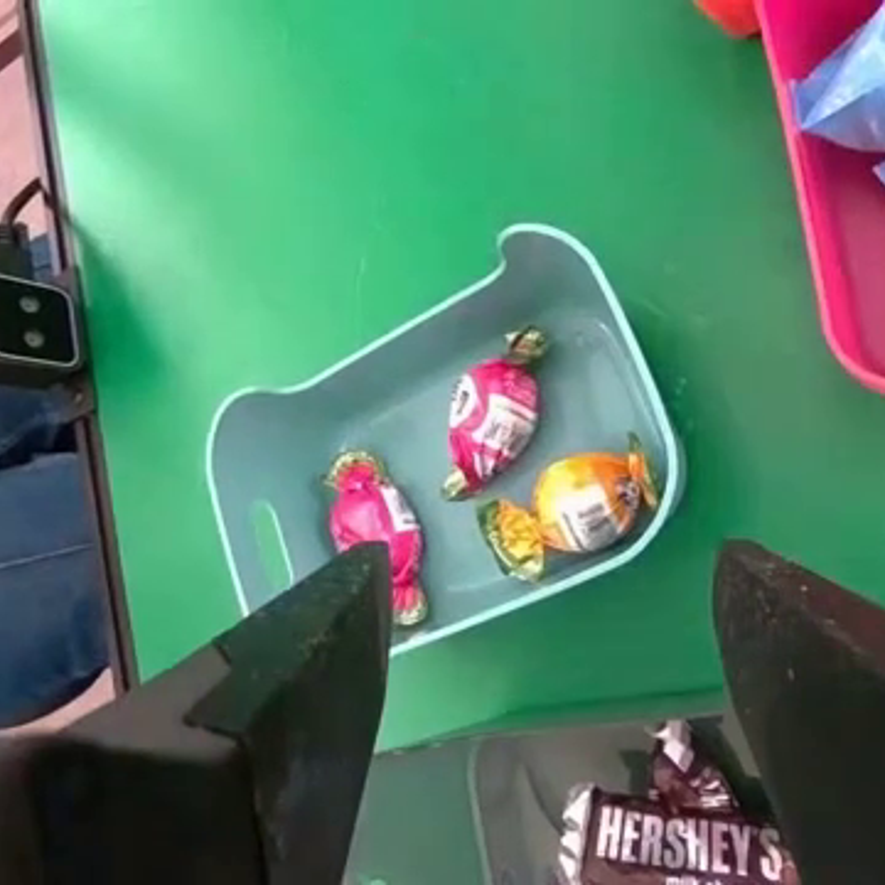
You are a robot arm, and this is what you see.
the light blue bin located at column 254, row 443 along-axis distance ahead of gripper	17.7 centimetres
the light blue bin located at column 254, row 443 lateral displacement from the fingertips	left 9.5 centimetres
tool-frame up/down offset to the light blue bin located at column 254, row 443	down 4.8 centimetres
